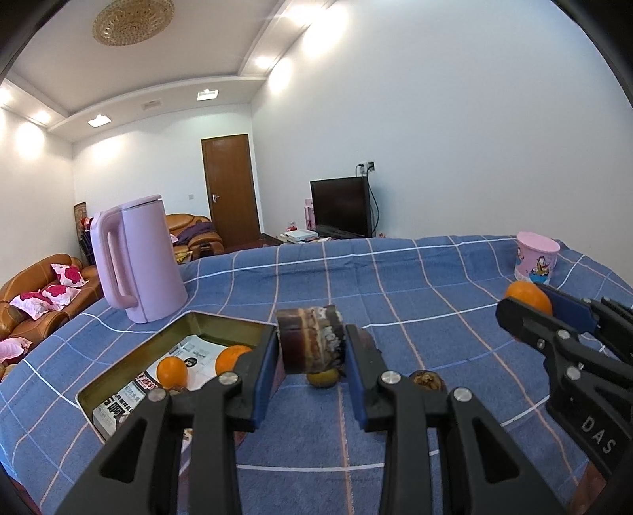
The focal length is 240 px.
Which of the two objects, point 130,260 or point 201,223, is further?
point 201,223

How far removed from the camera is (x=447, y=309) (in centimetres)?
30.2

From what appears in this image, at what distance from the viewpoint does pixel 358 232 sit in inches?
69.17

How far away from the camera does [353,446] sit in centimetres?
14.5

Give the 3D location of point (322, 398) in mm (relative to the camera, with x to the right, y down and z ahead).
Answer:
(12, 115, 198)

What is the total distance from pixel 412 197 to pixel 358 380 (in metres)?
1.540

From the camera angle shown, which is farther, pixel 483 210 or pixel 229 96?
pixel 229 96

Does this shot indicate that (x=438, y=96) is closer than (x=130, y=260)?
No

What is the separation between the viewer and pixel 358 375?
8.0 cm

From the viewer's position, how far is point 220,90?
2910 millimetres

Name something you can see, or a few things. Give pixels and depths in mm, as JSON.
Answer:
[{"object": "tin box", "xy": [118, 374], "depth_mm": 181}]

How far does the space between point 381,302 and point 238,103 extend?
4.754 meters

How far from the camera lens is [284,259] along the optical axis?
0.448 meters

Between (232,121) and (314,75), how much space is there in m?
2.471

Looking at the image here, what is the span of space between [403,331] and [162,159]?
4444 millimetres

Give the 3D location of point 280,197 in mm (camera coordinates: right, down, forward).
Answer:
(-422, -1058, 3371)

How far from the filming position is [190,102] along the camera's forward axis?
302.1 cm

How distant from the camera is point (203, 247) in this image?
9.912 feet
